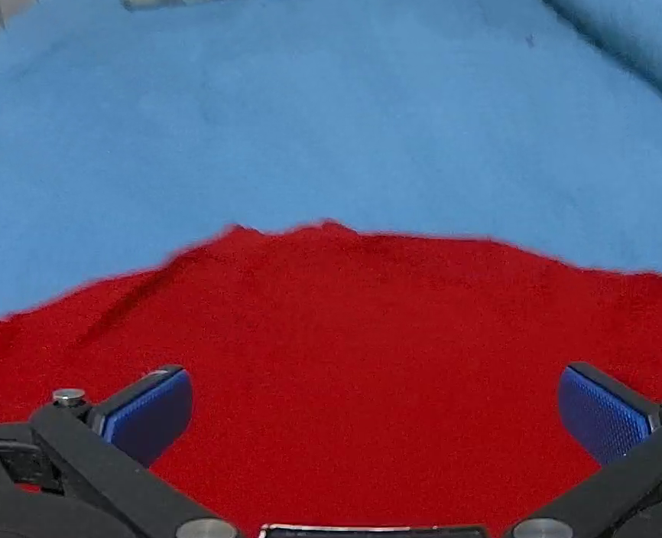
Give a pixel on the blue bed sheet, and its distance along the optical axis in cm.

(304,123), 61.9 centimetres

